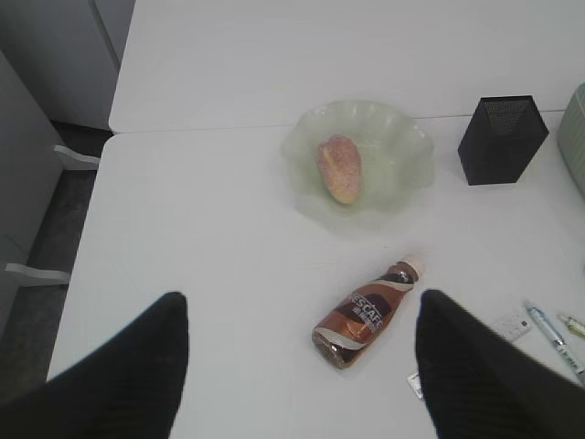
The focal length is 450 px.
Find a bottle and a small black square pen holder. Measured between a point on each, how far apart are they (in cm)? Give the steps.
Bottle: at (344, 334), depth: about 49.7 cm
Small black square pen holder: at (503, 123), depth: about 65.3 cm
Offset across the image: about 35.7 cm
Depth offset = 65.3 - 49.7 = 15.6 cm
Total distance = sqrt(offset across the image^2 + depth offset^2) = sqrt(35.7^2 + 15.6^2) = 39.0 cm
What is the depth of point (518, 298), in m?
0.576
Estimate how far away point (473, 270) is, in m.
0.598
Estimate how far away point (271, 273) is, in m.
0.602
